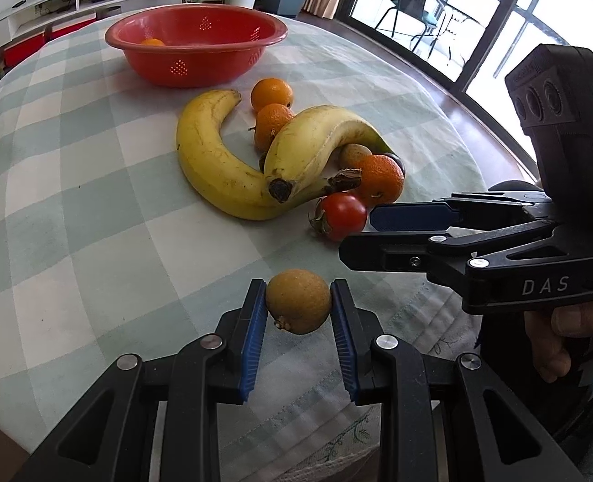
Q1. From where this photo was taken, how far away is the surface at <349, 259>?
1. 0.045 m 2. 0.026 m 3. 0.141 m 4. 0.080 m
A1. 3

Q2. From where this photo was taken, how far away is the surface at <92, 194>?
1. 0.443 m 2. 0.218 m 3. 0.311 m 4. 0.153 m
A2. 4

Q3. From where this photo was taken, how far away is the surface at <476, 136>?
1. 1.520 m 2. 2.363 m
A3. 1

Q4. From where this photo was taken, how far away is the surface at <358, 15>?
1. 3.929 m 2. 2.088 m 3. 1.110 m
A4. 2

Q5. From where this photo was taken, how far away is the surface at <329, 168>?
1. 0.219 m 2. 0.135 m
A5. 1

